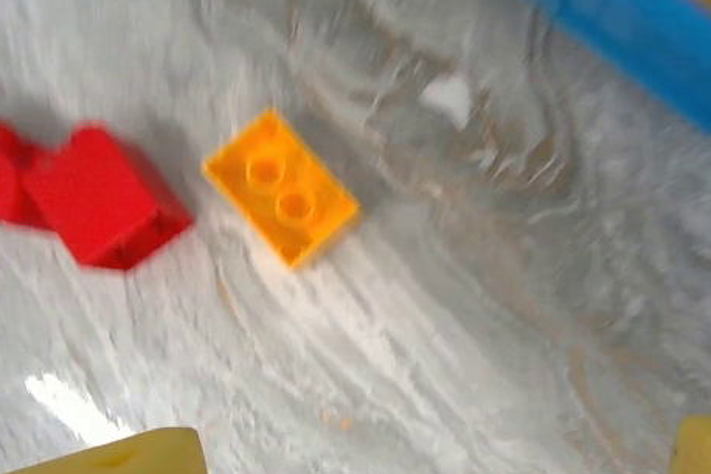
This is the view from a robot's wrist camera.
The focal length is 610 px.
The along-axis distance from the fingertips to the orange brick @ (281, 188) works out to 0.123 m.
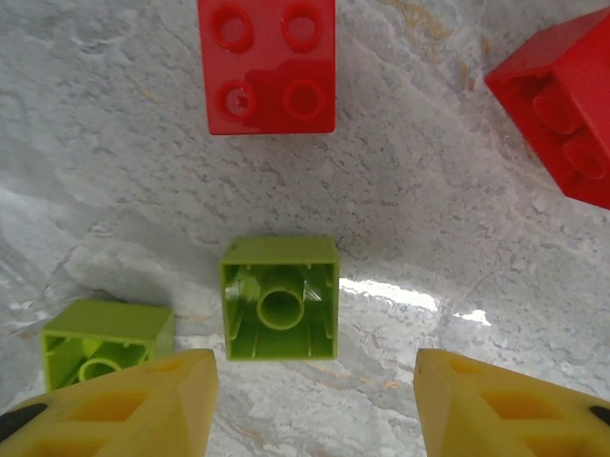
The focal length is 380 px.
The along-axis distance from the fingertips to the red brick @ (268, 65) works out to 0.026 m.
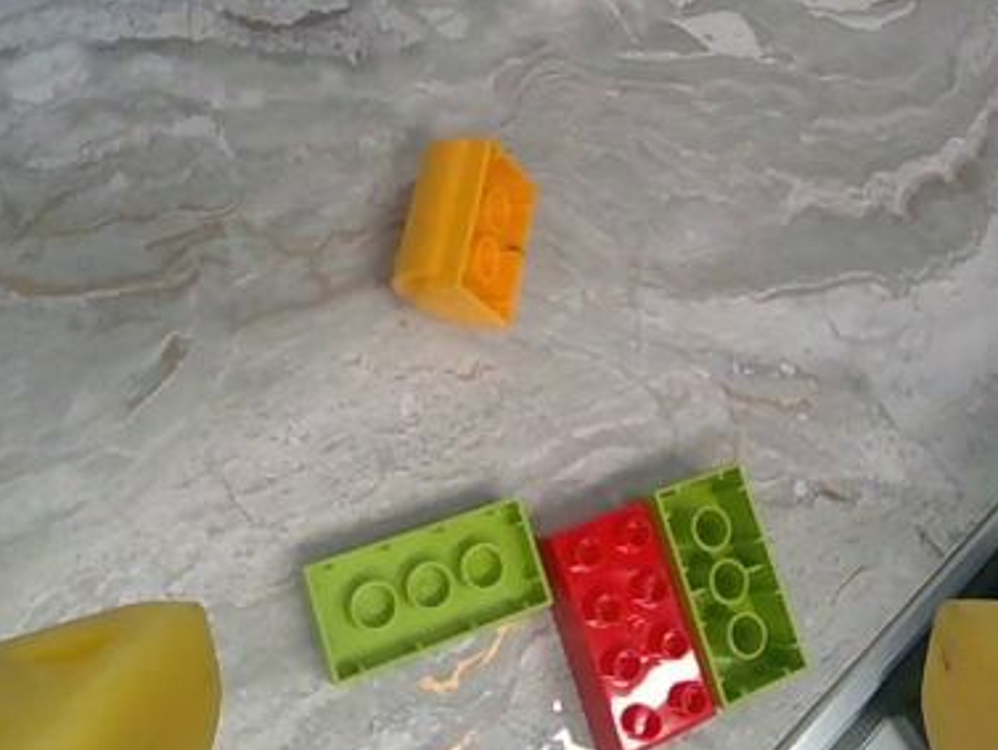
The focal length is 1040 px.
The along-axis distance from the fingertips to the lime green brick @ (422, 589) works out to 0.150 m.
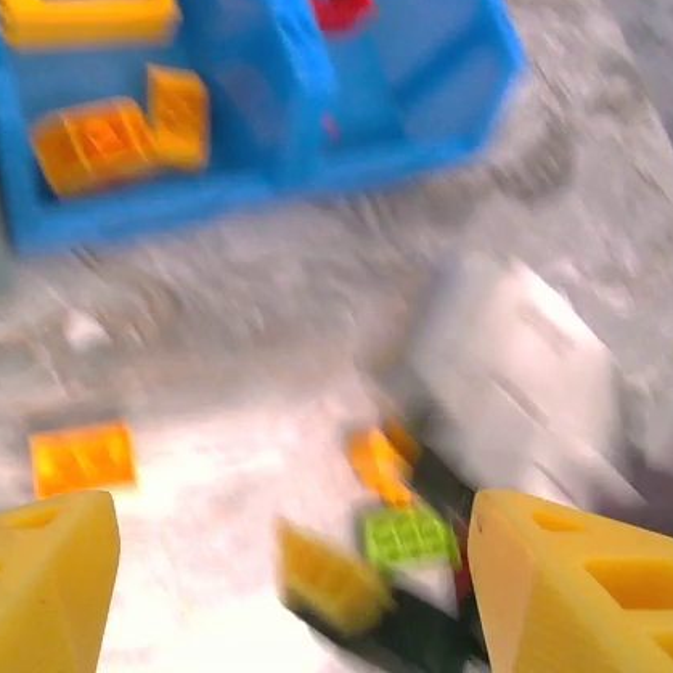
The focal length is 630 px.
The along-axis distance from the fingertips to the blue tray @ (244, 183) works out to 0.269 m.
